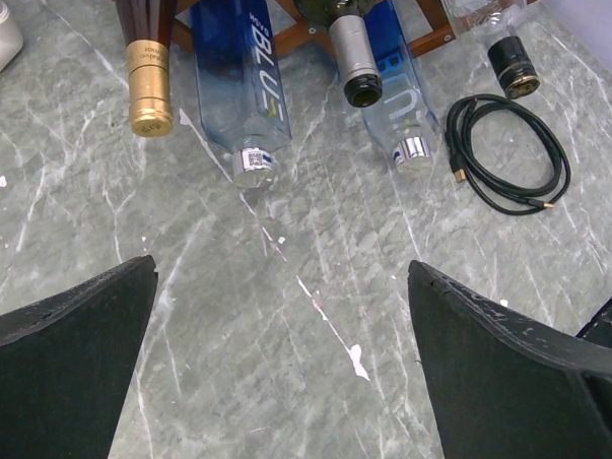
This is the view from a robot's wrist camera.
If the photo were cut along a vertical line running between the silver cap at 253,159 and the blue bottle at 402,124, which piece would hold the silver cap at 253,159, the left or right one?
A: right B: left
B
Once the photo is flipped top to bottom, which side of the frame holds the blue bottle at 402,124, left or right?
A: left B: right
B
